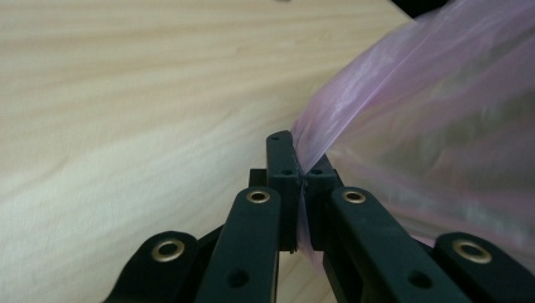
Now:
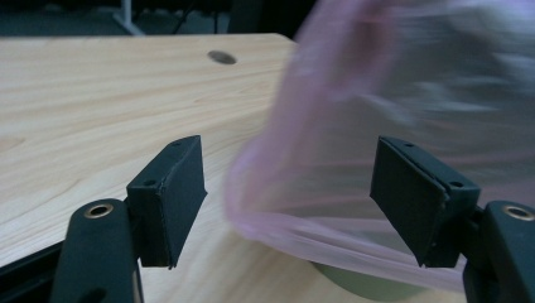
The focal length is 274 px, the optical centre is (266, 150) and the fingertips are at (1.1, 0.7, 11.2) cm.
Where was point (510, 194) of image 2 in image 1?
out of view
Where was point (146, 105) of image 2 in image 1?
[173, 50]
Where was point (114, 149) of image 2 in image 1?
[121, 114]
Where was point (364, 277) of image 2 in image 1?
out of view
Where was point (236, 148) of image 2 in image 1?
[288, 125]
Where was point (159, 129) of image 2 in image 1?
[186, 88]
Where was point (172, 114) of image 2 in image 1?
[206, 66]
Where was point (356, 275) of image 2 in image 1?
out of view
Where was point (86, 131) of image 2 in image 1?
[85, 84]
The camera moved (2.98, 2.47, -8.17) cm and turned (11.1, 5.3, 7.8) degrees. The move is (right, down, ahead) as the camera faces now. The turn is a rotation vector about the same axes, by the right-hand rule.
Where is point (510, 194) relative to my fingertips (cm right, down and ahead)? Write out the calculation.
Match in image 1: out of view, so can't triangulate
Depth by eye ~ 12.7 cm
Right of the camera ~ 11.5 cm
Down from the camera ~ 2.1 cm
Offset = (right, down, depth) - fingertips = (11.5, 2.1, 12.7) - (1.1, 0.7, 11.2) = (10.4, 1.4, 1.5) cm
Between the fingers? no
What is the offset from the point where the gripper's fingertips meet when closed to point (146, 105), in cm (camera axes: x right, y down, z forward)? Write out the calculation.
Match in image 1: (173, 50)
Lens distortion: small
Corrected for the turn = (173, 50) rotated by (-11.1, -5.3, -7.8) degrees = (140, 119)
Parallax in y = 119 - 105 = 14 px
Pixels from centre = 119 - 150 = -31 px
Depth = (focal length * move down - pixels from centre * move ahead) / parallax = (274 * 2.47 - (-31) * (-8.17)) / 14 = (676.78 - 253.27) / 14 = 423.51 / 14 = 30.3 cm
Right of the camera = (x - centre x) * depth / focal length = (146 - 266) * 30.3 / 274 = -13.3 cm
Down from the camera = (y - centre y) * depth / focal length = (105 - 150) * 30.3 / 274 = -5.0 cm
Offset = (right, down, depth) - fingertips = (-13.3, -5.0, 30.3) - (1.1, 0.7, 11.2) = (-14.4, -5.7, 19.1) cm
Between the fingers? no
